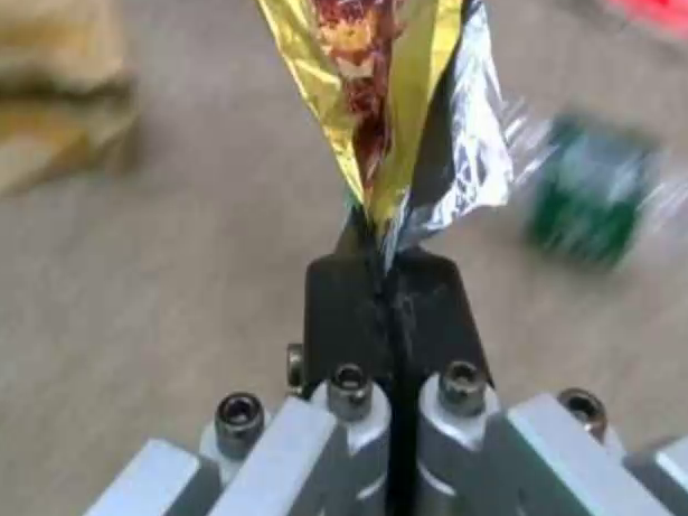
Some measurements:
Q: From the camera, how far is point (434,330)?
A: 10.9 cm
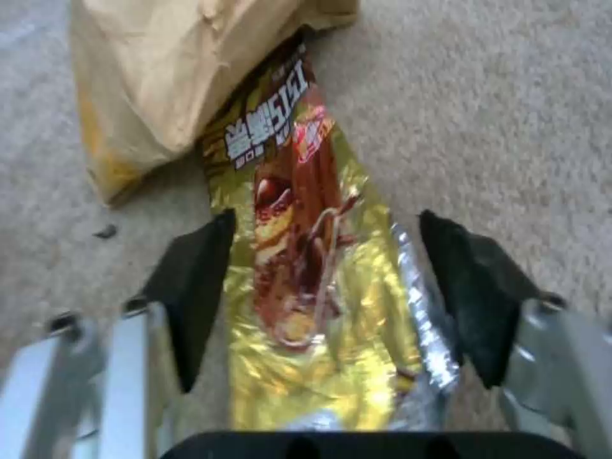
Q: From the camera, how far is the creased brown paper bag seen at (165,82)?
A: 13.1 cm
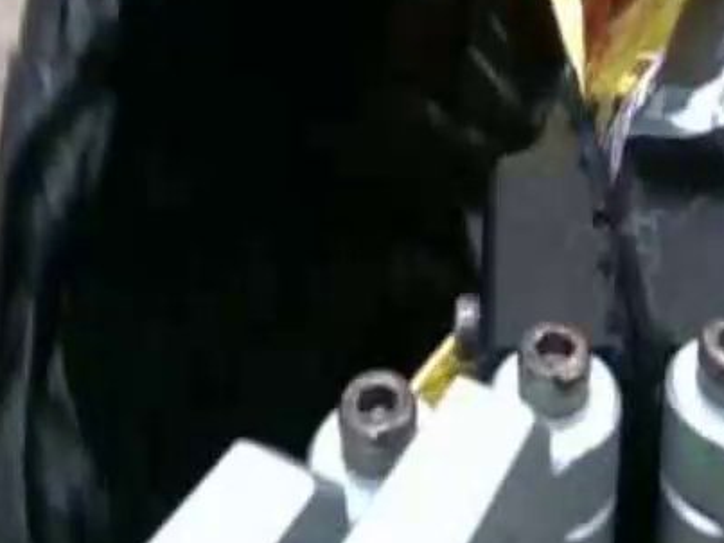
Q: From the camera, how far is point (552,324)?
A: 9.5 cm
